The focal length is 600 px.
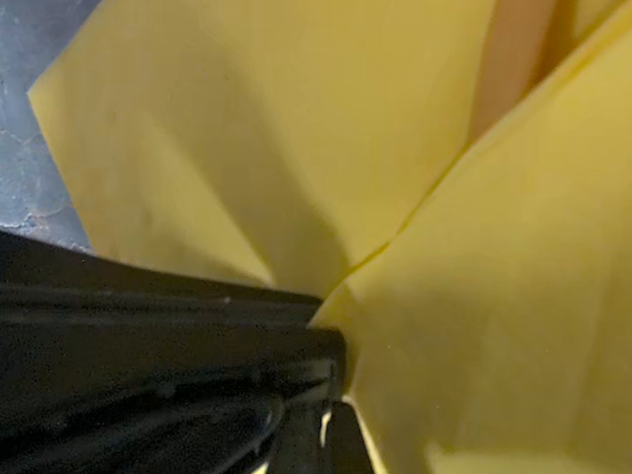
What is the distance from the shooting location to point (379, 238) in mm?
100

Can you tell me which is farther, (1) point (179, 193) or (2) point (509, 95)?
(1) point (179, 193)

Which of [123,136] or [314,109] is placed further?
[123,136]

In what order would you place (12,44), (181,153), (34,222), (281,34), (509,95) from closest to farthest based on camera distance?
(509,95), (281,34), (181,153), (12,44), (34,222)

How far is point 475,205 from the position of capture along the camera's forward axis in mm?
83

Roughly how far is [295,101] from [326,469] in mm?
51

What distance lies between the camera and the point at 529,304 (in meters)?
0.083

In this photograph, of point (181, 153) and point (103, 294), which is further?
point (181, 153)

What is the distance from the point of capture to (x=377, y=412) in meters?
0.105

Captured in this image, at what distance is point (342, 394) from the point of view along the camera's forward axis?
108 millimetres

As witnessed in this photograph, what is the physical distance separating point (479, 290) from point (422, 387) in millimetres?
19

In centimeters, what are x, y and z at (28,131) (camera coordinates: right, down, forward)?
(-7.8, -2.8, 16.1)

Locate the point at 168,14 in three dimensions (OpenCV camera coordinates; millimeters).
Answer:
(-29, -40, 111)

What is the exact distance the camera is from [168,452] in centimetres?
10.5

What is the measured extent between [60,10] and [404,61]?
0.301 feet

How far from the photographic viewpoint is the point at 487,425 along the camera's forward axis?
0.301 feet

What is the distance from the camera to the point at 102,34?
4.96 inches

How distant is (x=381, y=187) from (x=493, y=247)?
21 mm

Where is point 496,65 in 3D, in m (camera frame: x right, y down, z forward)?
(0.024, -0.021, 0.075)

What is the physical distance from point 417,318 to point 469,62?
3.8 centimetres

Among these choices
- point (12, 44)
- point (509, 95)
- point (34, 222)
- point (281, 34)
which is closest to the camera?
point (509, 95)

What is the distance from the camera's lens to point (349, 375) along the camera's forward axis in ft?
0.354

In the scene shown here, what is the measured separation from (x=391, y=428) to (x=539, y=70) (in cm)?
5.9
